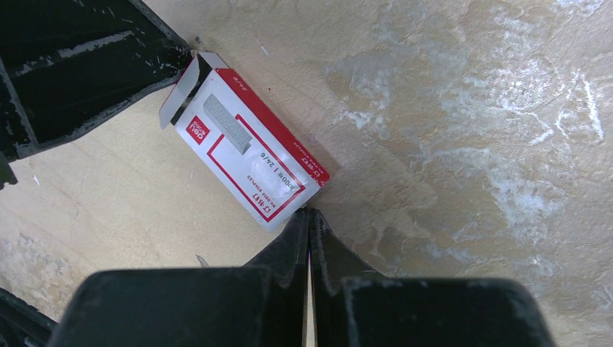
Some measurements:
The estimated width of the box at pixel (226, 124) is 4 centimetres.
